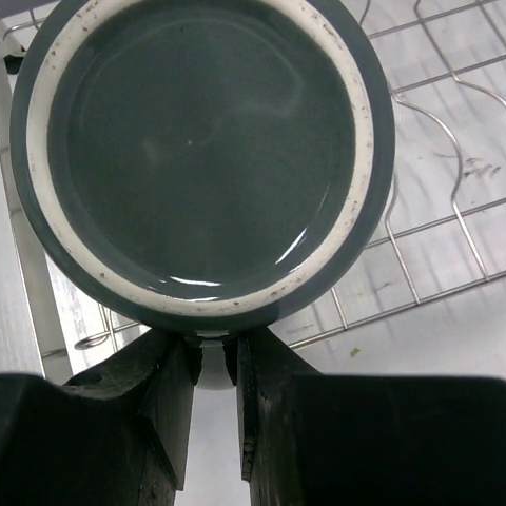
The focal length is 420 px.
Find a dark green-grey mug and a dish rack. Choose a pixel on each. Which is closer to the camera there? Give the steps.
Dark green-grey mug: at (202, 142), depth ≈ 9.0 cm
Dish rack: at (471, 65), depth ≈ 29.6 cm
Depths: 9.0 < 29.6
Closer: dark green-grey mug
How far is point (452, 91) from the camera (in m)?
0.295
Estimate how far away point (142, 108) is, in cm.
8.9
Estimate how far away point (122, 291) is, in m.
0.088
